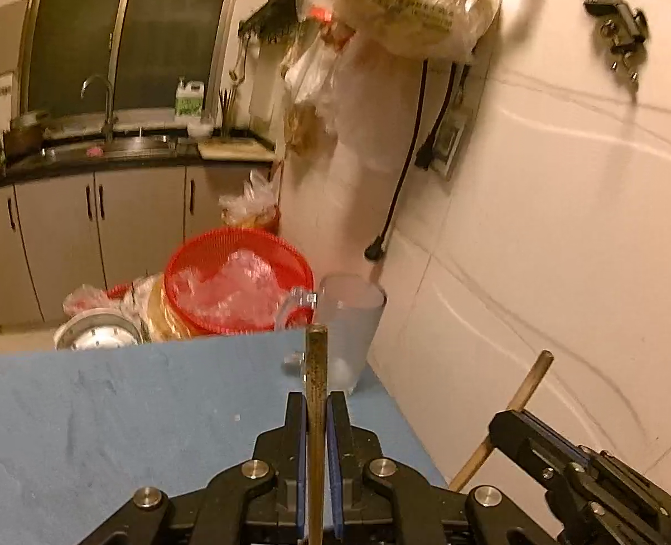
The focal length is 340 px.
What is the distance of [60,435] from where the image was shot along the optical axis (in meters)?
0.261

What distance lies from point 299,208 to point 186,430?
0.831 m

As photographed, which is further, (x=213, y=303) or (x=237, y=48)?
(x=237, y=48)

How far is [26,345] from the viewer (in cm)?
106.5

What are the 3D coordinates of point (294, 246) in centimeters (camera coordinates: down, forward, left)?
(-8.6, 111.2, 13.4)

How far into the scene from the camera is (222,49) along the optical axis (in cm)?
144.0

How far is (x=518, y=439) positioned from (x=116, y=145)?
1.642 meters

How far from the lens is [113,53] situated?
1224 mm

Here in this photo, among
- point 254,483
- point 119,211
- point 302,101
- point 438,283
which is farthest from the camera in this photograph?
point 119,211

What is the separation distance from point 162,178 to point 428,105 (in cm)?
103.6

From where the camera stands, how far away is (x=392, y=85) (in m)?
0.513

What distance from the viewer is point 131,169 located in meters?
1.079

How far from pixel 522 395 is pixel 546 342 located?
0.274 meters

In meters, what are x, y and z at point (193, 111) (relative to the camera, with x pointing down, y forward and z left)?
(-0.869, 1.544, 0.715)

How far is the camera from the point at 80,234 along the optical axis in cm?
109.3

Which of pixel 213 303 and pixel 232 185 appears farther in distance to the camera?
pixel 232 185

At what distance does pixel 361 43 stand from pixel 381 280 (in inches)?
17.63

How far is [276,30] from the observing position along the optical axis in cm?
117.8

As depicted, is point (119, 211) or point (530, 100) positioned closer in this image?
point (530, 100)

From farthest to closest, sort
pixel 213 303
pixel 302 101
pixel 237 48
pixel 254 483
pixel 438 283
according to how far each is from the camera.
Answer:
pixel 237 48 → pixel 302 101 → pixel 213 303 → pixel 438 283 → pixel 254 483

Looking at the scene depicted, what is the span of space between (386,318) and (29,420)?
2.039 feet

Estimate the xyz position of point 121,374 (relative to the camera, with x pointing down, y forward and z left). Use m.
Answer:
(0.127, 0.370, 0.280)

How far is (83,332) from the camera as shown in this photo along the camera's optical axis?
65.7 centimetres
